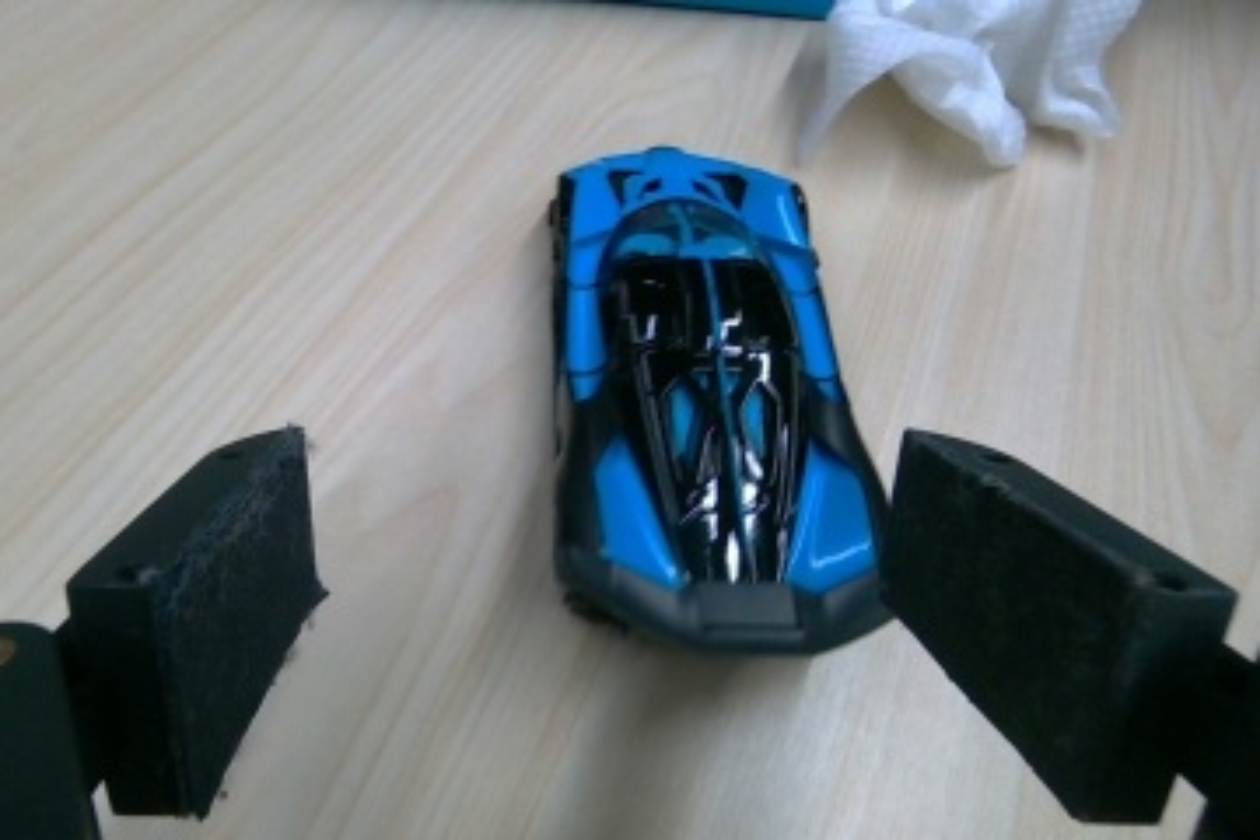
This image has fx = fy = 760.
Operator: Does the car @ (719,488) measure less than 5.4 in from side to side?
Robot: yes
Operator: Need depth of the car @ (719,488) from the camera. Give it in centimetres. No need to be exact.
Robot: Close to 15 cm.
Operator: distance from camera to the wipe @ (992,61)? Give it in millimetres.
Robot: 240 mm.
